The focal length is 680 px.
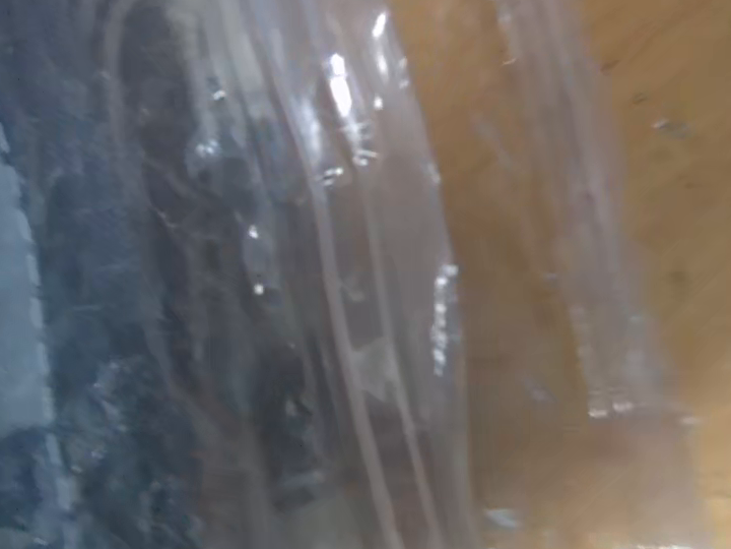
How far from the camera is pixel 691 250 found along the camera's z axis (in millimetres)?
221

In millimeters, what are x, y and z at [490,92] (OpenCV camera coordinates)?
(48, -64, 258)

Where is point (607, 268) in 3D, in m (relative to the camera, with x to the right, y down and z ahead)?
(0.084, -0.001, 0.232)

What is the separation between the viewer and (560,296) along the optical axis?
237mm

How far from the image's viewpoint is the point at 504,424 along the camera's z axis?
24.0 centimetres

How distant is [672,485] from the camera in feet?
0.70

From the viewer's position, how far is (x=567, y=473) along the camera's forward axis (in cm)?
22.9

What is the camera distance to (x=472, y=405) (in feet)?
0.80

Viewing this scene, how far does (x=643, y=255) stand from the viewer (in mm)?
227

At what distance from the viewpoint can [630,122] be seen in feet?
0.77

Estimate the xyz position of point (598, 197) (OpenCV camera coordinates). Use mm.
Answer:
(82, -25, 236)

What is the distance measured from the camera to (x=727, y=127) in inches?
8.73
